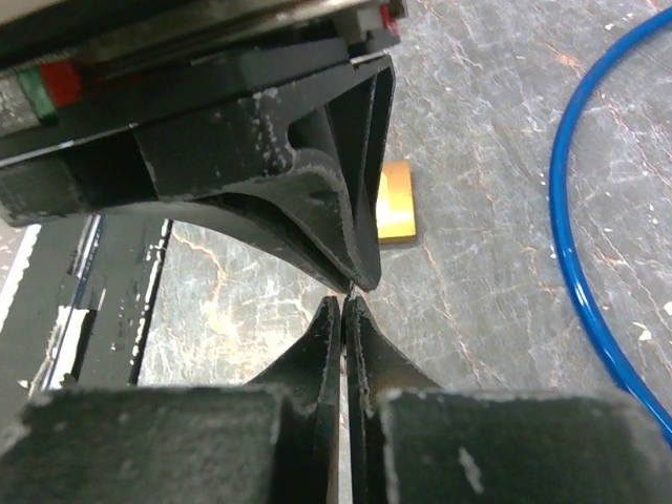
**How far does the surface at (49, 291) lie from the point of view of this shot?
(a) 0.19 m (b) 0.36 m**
b

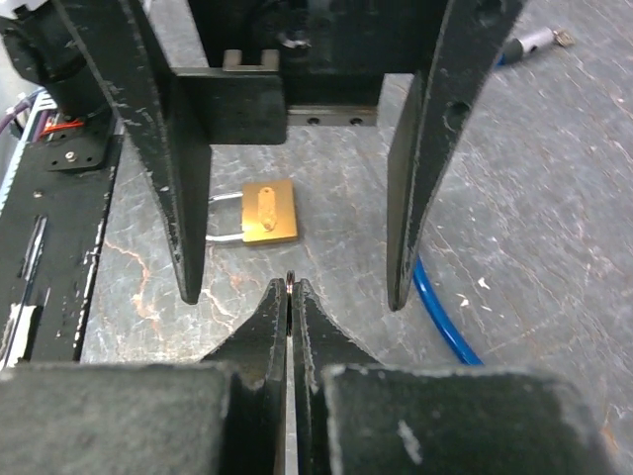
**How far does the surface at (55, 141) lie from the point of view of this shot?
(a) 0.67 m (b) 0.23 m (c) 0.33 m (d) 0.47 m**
d

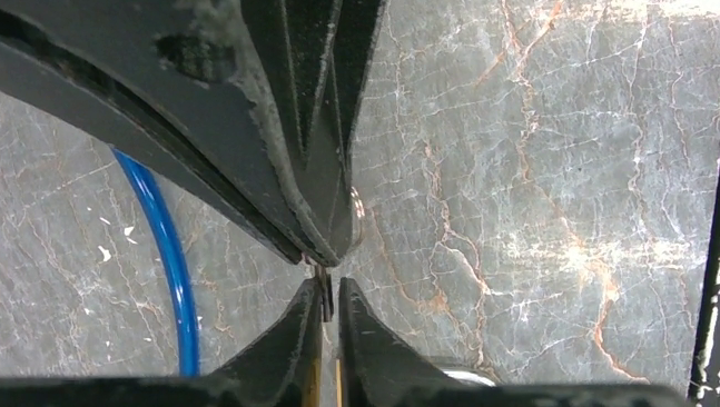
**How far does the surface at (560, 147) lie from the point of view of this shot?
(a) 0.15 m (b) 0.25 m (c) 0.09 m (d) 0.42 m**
b

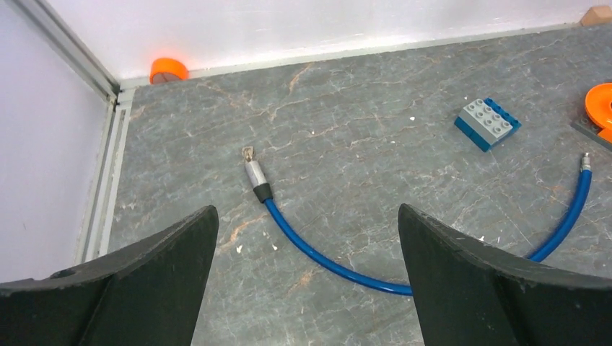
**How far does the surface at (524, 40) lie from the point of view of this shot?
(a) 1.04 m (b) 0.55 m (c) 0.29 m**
b

